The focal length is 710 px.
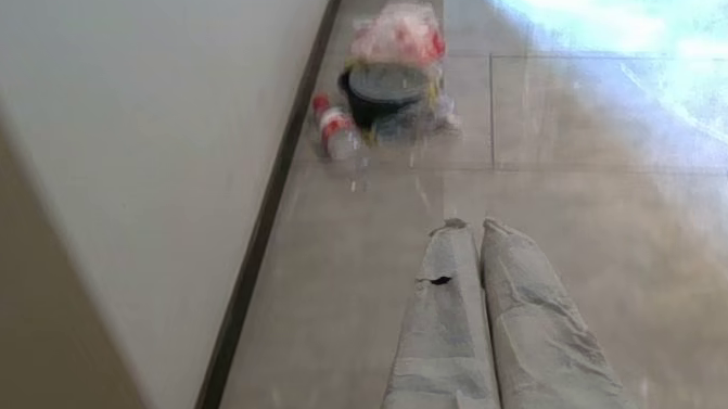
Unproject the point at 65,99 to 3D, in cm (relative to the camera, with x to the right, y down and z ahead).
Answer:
(-23.7, -8.2, 59.3)

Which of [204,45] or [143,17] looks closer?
[143,17]

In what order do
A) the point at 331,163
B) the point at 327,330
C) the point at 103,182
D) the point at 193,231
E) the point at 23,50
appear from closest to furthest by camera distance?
the point at 23,50 < the point at 103,182 < the point at 193,231 < the point at 327,330 < the point at 331,163

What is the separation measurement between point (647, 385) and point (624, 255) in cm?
24.6

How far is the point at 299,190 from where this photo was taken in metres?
1.243

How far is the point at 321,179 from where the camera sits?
1.261 metres

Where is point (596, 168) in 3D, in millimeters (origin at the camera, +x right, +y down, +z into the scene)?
(409, -61, 1232)

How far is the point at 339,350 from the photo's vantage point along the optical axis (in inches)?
37.64

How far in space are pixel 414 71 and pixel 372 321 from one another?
570 mm

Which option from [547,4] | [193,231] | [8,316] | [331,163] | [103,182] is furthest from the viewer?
[547,4]

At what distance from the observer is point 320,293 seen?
1.045m

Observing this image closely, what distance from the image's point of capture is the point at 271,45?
3.987 ft

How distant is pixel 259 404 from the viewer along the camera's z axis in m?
0.900

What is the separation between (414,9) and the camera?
5.063 ft

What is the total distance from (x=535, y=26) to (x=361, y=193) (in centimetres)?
71.2

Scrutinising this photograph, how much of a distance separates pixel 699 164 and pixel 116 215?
0.991 meters

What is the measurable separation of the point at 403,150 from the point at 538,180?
25.6 centimetres

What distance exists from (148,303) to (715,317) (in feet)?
2.463

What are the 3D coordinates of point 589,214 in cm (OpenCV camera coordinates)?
(37.0, 1.7, 114.0)

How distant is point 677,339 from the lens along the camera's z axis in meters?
0.926

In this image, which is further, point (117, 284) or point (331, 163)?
point (331, 163)

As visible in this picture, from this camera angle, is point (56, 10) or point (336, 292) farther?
point (336, 292)

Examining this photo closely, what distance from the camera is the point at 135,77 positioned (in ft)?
2.349
